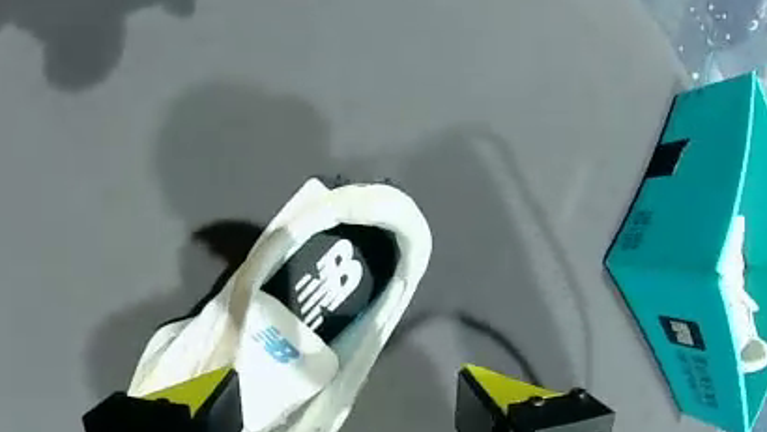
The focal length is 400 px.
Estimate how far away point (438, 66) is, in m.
0.306
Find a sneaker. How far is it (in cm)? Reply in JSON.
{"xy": [309, 311], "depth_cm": 24.4}
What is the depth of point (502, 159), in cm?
31.9
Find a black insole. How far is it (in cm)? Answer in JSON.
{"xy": [337, 273], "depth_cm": 24.6}
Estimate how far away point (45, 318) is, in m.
0.237
